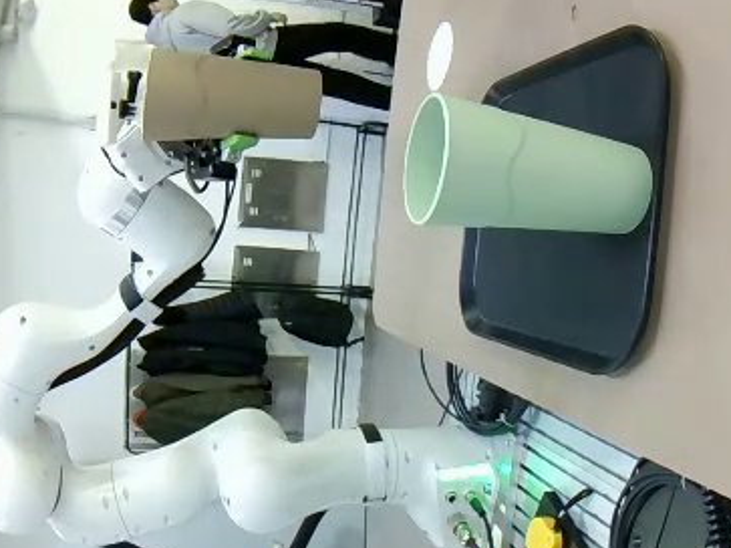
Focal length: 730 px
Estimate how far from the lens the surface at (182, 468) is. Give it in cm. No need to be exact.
92 cm.
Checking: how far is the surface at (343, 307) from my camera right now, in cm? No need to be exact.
426 cm.
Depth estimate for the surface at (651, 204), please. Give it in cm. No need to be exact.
47 cm.
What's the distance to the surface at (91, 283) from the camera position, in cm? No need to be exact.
419 cm.
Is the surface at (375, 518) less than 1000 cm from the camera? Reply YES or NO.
YES.
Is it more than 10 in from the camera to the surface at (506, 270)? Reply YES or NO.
YES.
